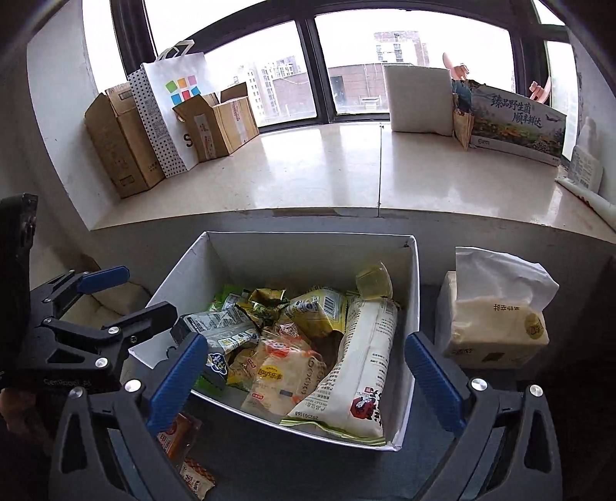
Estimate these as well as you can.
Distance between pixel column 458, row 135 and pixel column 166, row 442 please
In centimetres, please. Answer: 78.2
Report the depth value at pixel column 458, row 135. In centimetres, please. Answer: 39.8
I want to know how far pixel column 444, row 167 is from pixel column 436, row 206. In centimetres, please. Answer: 14.1
